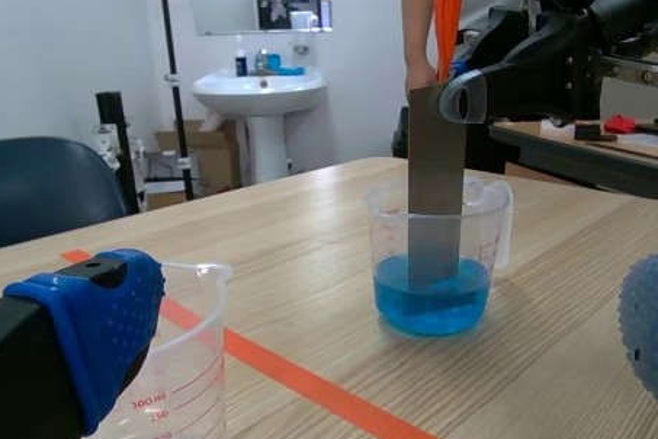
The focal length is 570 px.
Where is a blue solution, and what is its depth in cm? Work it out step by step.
Position in the image: (446, 307)
Edge pixels: (375, 292), (487, 300)
Size in pixels = sqrt((487 - 375)^2 + (300 - 292)^2) = 112 px
True size ≈ 7.3 cm
Depth = focal length * true size / size in pixels = 570 * 7.3 / 112 = 37.2 cm
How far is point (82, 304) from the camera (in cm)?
8.6
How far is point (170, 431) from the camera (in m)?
0.216
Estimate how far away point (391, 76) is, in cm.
221.8
